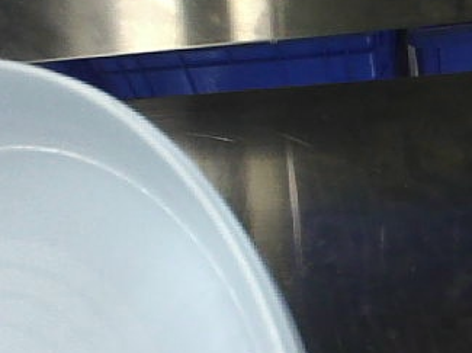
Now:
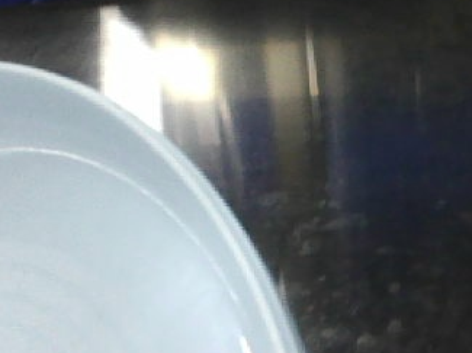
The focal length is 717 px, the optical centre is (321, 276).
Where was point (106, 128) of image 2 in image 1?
moved
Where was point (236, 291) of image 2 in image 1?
moved
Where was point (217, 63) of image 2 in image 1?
hidden
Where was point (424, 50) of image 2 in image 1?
[378, 167]
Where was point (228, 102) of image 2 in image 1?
hidden
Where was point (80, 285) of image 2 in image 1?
moved
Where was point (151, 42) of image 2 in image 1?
hidden
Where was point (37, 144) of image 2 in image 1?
moved
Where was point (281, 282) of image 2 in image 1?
out of view
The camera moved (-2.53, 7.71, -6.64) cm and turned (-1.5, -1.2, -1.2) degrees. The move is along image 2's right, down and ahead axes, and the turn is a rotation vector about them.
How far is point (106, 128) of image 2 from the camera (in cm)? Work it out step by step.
Same point in image 1: it moved, so can't triangulate
Depth ≈ 13.6 cm
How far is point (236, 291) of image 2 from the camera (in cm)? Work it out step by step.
Same point in image 1: it moved, so can't triangulate
Depth ≈ 13.4 cm
